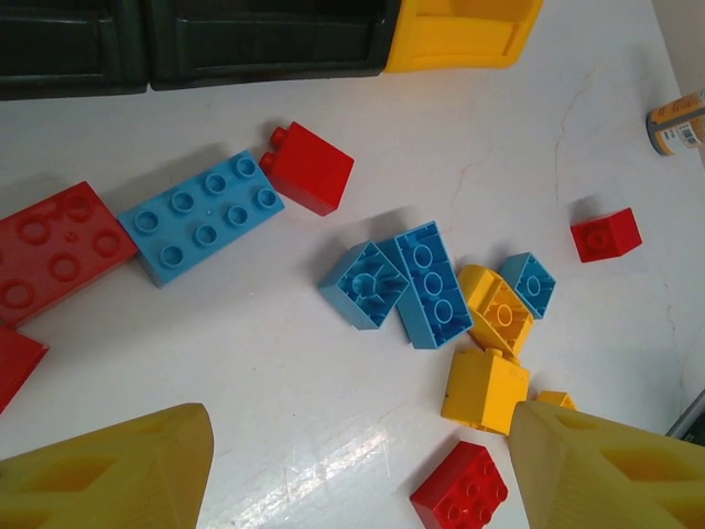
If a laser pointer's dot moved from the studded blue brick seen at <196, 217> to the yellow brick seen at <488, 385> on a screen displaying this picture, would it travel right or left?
right
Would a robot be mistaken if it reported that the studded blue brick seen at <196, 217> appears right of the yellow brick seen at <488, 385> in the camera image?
yes
